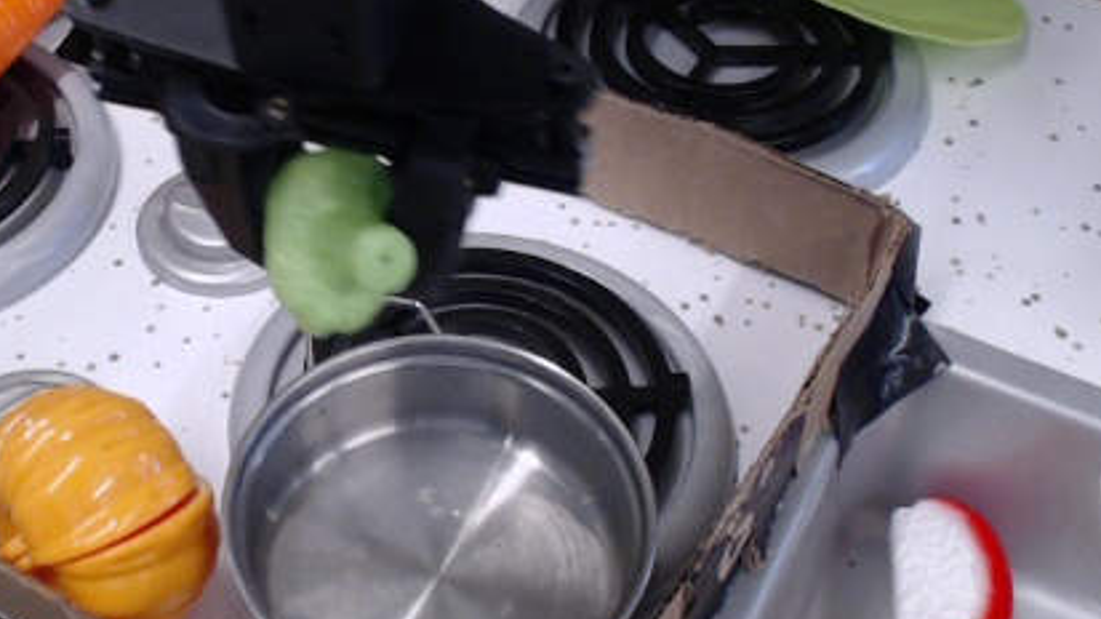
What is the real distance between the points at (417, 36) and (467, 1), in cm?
1.2
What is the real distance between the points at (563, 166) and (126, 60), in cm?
9.0
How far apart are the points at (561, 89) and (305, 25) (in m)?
0.047
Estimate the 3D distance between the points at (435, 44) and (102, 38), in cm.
6.8
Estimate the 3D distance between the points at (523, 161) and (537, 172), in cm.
0.4
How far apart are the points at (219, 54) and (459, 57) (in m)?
0.044
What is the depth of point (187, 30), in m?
0.304
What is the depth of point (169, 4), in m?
0.309
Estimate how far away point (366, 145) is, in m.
0.318
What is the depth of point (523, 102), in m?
0.289
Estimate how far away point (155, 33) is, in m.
0.305
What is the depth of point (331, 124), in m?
0.315
